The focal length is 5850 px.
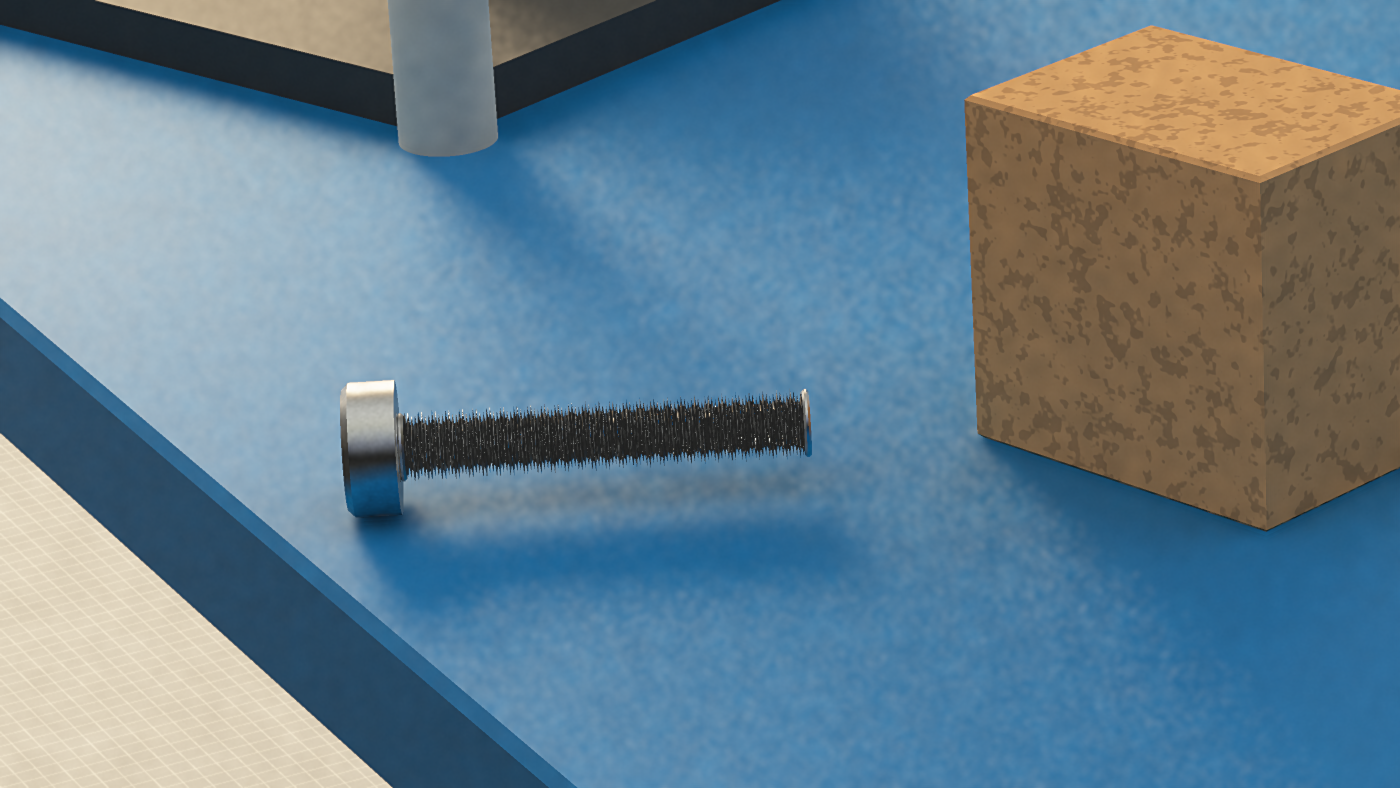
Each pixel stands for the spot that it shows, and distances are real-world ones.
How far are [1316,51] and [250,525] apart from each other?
0.957ft

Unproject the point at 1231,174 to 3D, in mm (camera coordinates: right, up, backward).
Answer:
(86, 35, -942)

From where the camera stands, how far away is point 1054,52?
3.906ft

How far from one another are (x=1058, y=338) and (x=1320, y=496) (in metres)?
0.052

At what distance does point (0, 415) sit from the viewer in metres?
1.103

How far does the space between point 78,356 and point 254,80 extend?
145mm

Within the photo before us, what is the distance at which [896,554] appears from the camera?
0.962 metres

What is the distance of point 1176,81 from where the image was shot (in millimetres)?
983

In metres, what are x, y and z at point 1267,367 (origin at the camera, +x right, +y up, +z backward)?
(0.092, 0.004, -0.951)

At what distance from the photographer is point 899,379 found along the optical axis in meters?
1.032

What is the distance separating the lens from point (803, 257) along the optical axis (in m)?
1.091

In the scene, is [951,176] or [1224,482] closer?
[1224,482]

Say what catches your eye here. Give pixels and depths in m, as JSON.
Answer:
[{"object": "box", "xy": [1190, 273], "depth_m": 0.956}]

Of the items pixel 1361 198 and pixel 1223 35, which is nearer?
pixel 1361 198

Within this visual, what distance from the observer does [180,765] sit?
238.6cm

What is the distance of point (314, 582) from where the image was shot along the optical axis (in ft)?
3.177

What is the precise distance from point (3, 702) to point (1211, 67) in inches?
59.95

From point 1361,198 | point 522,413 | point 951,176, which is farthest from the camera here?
point 951,176
